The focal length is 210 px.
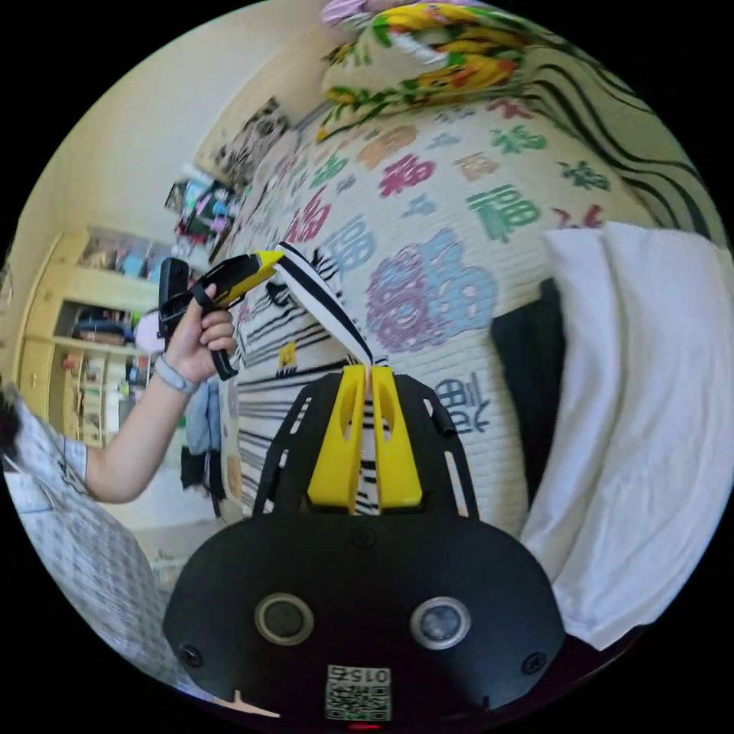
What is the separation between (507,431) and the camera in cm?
18.9

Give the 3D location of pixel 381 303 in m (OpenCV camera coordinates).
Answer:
(0.018, -0.097, 0.294)

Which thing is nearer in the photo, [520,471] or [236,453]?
[520,471]

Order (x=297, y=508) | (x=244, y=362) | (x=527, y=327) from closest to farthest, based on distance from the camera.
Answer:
(x=297, y=508) < (x=527, y=327) < (x=244, y=362)

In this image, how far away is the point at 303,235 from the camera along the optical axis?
45.9 centimetres

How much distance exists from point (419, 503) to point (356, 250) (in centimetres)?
37.8

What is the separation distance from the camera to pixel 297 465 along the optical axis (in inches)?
2.65

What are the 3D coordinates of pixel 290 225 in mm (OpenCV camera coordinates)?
(-228, -425, 520)

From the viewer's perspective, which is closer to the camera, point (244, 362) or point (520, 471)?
point (520, 471)

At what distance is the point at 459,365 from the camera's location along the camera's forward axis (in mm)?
225

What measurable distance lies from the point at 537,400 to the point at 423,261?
219mm

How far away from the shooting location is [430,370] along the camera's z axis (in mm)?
244

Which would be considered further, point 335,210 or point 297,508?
point 335,210

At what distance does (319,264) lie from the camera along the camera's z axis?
0.40 meters

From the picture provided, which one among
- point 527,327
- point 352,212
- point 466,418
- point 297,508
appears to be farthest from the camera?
point 352,212

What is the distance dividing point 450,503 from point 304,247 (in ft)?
1.77

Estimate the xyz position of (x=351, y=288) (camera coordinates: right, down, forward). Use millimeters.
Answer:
(-29, -135, 334)

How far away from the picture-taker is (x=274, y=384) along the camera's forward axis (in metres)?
0.45

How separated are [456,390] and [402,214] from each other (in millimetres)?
285

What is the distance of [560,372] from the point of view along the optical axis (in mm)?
139

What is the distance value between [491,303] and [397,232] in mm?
186

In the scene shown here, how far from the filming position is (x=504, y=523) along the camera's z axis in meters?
0.17

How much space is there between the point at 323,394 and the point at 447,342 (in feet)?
0.60
